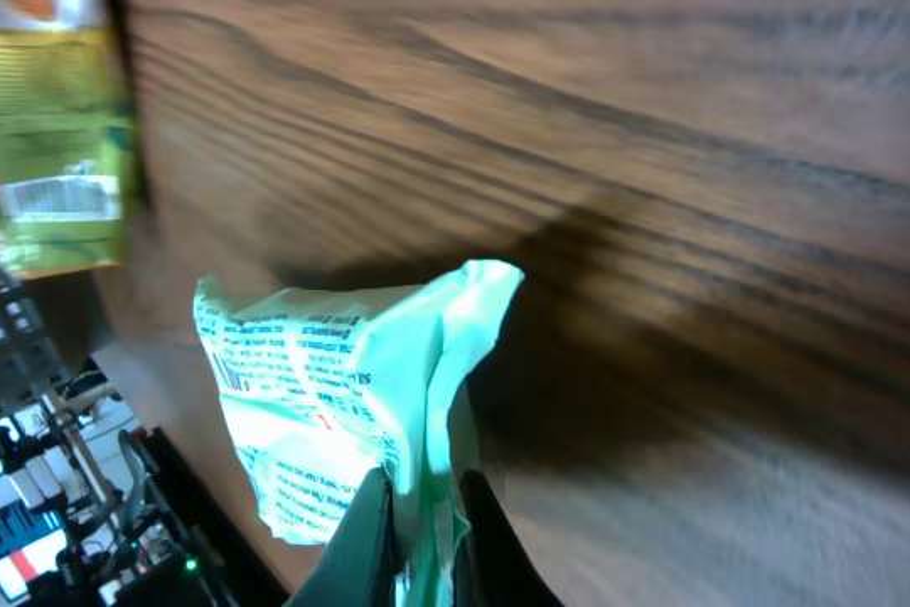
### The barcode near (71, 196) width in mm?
17 millimetres

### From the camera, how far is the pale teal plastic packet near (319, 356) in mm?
108 millimetres

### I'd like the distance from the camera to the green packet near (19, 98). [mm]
181 millimetres

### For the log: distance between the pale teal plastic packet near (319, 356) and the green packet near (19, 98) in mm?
157 millimetres

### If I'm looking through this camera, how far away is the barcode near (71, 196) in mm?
219 millimetres

